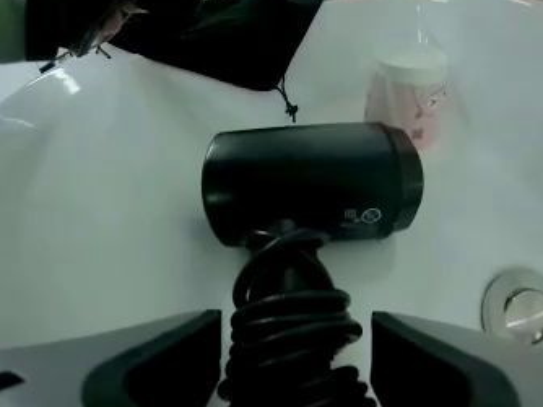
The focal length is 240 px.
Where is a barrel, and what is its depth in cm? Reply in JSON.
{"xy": [312, 183], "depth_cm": 12.6}
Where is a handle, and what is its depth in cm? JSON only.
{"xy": [286, 339], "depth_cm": 8.2}
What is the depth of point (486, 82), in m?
0.173
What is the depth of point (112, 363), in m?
0.054
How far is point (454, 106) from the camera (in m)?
0.193
